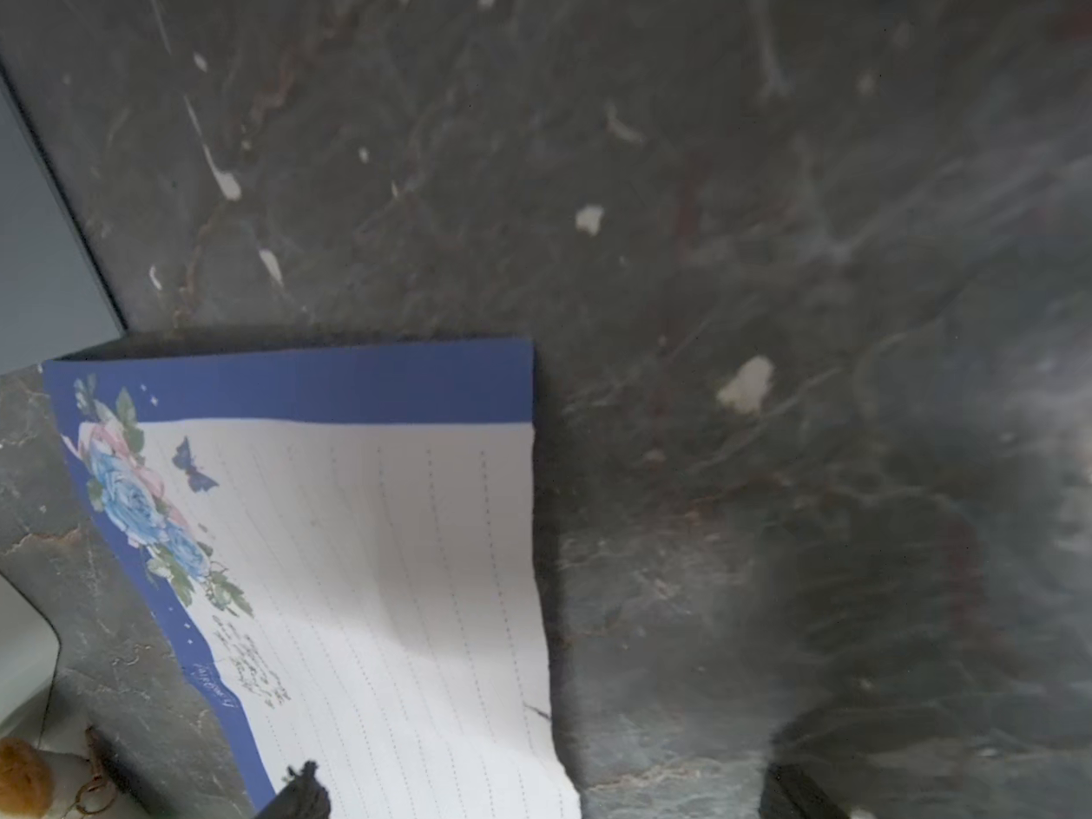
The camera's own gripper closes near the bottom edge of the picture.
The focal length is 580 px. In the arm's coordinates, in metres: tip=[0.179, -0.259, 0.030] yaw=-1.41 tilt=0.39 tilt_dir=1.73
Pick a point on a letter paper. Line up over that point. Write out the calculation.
Letter paper: pixel (399, 635)
Where the gripper would land: (582, 719)
Error right in the image: about -0.040 m
Error up in the image: about 0.008 m
Image right, in the arm's axes = (cos(yaw), sin(yaw)) = (cos(-1.41), sin(-1.41)) = (0.160, -0.987)
Image up, in the arm's axes = (-sin(yaw), cos(yaw)) = (0.987, 0.160)
Move = error right * image right + error up * image up = -0.040 * (0.160, -0.987) + 0.008 * (0.987, 0.160) = (0.001, 0.041) m
Goal = tip + move = (0.179, -0.259) + (0.001, 0.041) = (0.180, -0.218) m
Length of the move = sqrt(0.001^2 + 0.041^2) = 0.041 m
Lined up to begin with (within 0.02 m)? 0.041 >= 0.02, so no
